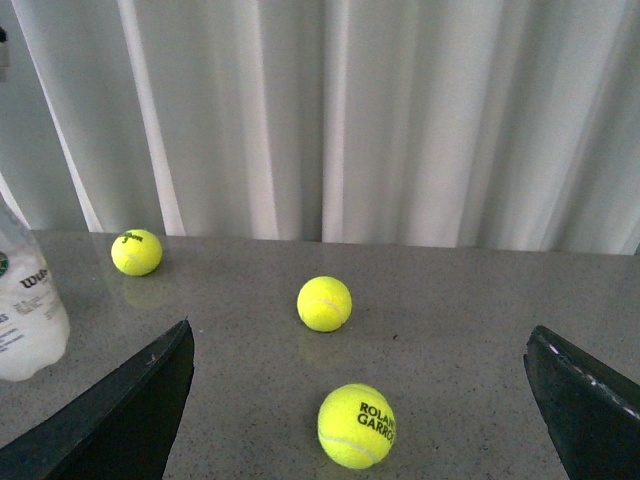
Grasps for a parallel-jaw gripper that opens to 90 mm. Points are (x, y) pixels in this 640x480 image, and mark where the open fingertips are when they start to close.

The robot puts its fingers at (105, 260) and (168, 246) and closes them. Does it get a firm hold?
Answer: Yes

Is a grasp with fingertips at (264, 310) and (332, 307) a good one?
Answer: No

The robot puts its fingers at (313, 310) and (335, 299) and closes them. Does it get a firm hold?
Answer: No

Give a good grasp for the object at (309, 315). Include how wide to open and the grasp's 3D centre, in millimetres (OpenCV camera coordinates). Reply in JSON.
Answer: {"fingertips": [[293, 317], [352, 293]], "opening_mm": 87, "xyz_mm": [5, 74, 491]}

